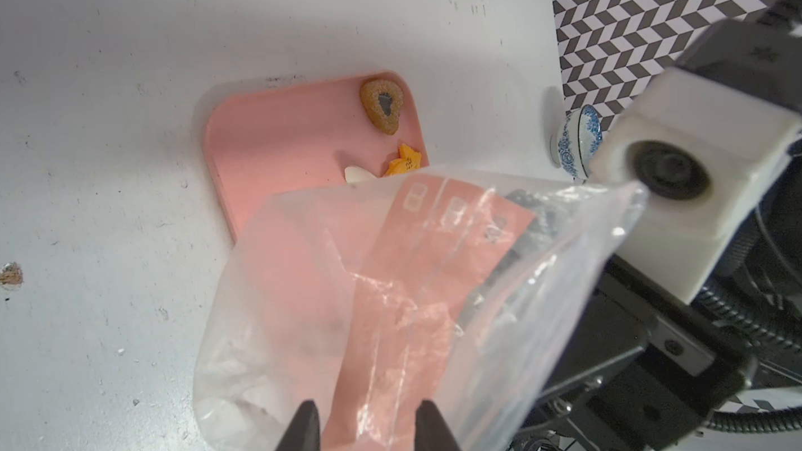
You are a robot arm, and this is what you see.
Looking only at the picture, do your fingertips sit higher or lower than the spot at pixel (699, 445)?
The fingertips are higher in the picture.
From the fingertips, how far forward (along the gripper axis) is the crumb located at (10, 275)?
Still 96 mm.
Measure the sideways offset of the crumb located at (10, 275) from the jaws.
That's 178 mm left.
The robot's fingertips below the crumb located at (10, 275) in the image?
Yes.
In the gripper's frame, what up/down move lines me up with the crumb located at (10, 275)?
In the gripper frame, the vertical correction needed to align with the crumb located at (10, 275) is 37 mm down.
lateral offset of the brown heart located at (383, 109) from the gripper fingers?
For the brown heart located at (383, 109): 37 mm right.
